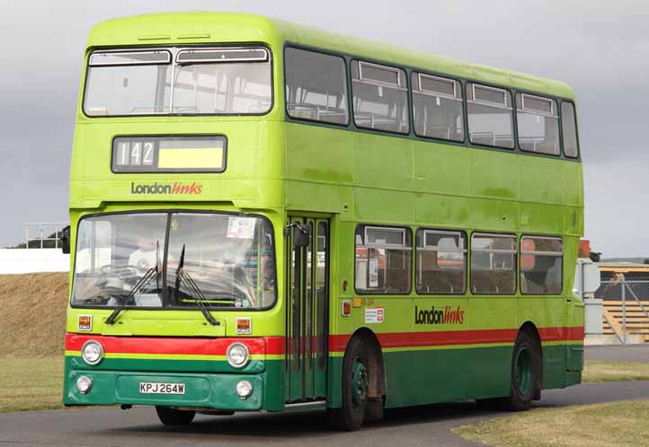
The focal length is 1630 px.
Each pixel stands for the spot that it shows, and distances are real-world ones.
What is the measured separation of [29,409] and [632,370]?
56.5 ft

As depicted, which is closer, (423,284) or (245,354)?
(245,354)

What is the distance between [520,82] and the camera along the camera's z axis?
81.6 ft

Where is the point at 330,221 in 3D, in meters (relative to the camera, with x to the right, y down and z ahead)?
(0.07, -0.03, 19.88)

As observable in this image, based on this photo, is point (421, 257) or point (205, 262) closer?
point (205, 262)

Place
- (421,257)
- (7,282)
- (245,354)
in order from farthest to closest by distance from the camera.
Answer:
(7,282) > (421,257) > (245,354)

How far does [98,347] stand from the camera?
736 inches

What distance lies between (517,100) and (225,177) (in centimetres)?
748

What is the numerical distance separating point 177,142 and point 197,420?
16.8ft

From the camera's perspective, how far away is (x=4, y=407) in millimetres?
24125

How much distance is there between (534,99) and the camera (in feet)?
82.6

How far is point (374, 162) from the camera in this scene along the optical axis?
813 inches

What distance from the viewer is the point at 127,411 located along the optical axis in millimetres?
24469

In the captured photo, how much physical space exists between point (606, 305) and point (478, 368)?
111 ft

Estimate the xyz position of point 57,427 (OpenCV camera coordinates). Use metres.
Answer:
(-3.34, 2.56, 20.44)

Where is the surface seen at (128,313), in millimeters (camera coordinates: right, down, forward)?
(-2232, 1027, 18547)

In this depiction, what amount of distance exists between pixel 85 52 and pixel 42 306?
39871mm

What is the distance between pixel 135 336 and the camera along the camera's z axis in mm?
18516

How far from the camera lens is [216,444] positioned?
17.8 metres

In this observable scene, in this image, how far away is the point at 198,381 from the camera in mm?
18234

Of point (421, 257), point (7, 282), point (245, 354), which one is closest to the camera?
point (245, 354)

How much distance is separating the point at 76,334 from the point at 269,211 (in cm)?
268

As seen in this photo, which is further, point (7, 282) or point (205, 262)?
point (7, 282)
